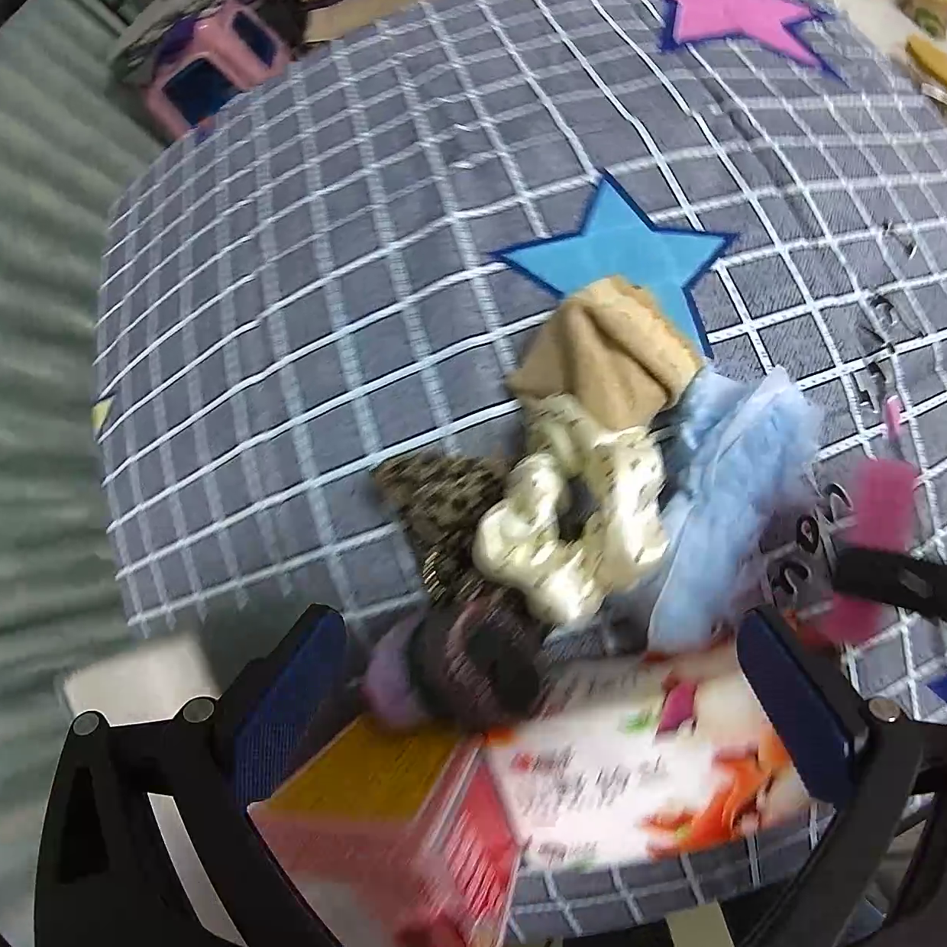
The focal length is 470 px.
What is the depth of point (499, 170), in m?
0.241
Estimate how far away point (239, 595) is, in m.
0.248
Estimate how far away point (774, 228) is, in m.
0.224
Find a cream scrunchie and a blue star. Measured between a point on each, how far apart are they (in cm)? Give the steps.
Cream scrunchie: pixel (520, 548), depth ≈ 16.9 cm
Blue star: pixel (618, 238), depth ≈ 23.4 cm
Gap across the image ≈ 16.6 cm
Depth gap = 23.4 - 16.9 = 6.5 cm
Straight-line distance = √(gap across the image² + depth gap²) = √(16.6² + 6.5²) = 17.8 cm
